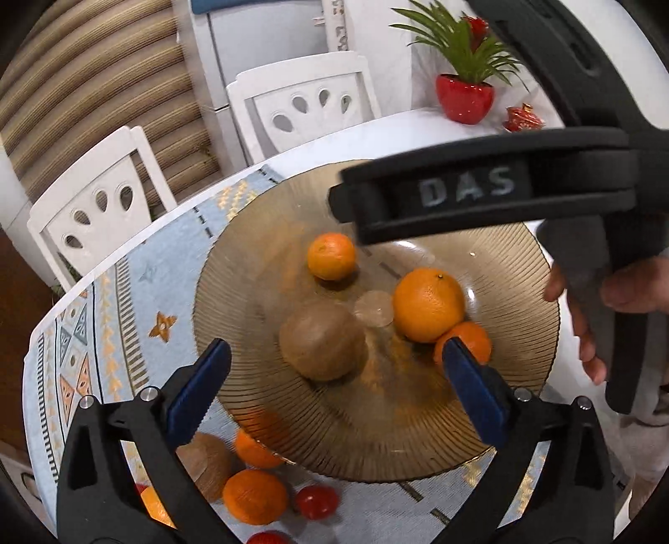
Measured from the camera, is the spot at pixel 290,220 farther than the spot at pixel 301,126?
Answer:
no
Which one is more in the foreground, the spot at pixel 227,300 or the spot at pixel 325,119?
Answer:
the spot at pixel 227,300
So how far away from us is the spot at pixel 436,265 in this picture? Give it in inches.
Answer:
roughly 9.6 in
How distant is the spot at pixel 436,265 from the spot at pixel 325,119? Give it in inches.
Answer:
roughly 18.7 in
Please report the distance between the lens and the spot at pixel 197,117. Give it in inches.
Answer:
roughly 47.1 in
